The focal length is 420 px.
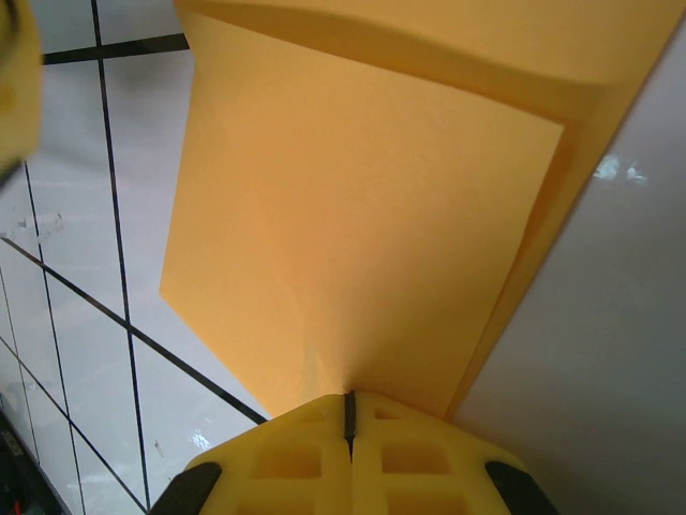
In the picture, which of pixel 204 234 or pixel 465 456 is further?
pixel 204 234

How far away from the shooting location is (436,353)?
0.08 metres

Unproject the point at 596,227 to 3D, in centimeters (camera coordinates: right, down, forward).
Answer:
(3.5, -0.5, 5.8)

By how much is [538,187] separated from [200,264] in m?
0.10

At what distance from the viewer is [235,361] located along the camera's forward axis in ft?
0.41

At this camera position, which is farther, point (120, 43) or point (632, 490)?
point (120, 43)

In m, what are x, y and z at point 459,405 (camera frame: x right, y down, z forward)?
(0.022, 0.027, 0.079)

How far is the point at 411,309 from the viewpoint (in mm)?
80

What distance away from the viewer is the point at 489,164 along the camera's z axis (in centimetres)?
6.6

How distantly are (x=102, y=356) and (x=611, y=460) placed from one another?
8.02 inches

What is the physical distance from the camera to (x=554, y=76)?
0.189ft

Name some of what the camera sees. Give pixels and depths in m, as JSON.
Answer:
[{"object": "sheet", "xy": [354, 236], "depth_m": 0.085}]

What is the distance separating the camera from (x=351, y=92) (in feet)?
0.26

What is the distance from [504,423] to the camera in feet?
0.24

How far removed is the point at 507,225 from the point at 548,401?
0.096 feet

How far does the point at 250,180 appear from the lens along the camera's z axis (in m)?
0.10

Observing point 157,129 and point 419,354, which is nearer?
point 419,354

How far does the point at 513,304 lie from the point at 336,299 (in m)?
0.04
